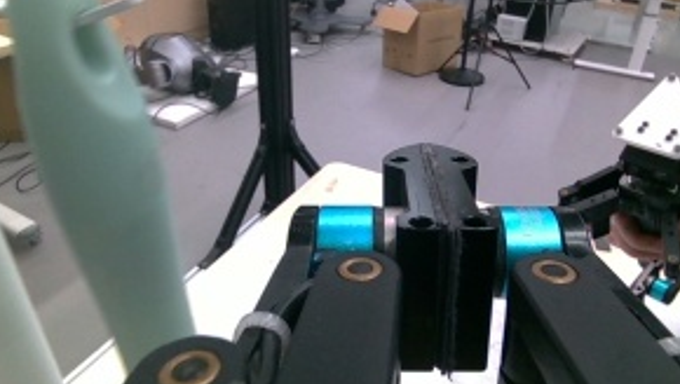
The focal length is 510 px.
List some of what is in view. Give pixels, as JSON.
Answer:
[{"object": "mint handle", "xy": [94, 153]}]

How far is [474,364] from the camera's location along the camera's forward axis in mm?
90

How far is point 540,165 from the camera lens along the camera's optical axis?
6.933 ft

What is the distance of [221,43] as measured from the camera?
3221mm

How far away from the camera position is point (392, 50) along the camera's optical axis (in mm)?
3016

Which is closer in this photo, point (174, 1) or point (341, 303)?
point (341, 303)

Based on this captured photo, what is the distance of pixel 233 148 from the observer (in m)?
2.198

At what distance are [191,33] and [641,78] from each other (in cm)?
290.5

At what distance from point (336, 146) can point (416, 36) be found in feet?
3.391

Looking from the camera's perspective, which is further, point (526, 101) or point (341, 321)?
point (526, 101)

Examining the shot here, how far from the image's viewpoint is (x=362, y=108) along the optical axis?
2.577m

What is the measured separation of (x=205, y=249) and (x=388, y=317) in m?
1.641

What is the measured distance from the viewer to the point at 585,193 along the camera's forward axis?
1.538 ft

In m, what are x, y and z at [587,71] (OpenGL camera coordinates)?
(1.626, 0.792, -3.185)

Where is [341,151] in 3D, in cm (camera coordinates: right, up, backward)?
(0.9, 17.9, -219.1)

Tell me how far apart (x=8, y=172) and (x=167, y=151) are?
1.865 feet

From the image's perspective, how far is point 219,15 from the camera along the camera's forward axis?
313.8cm

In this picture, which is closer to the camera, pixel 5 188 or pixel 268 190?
pixel 268 190
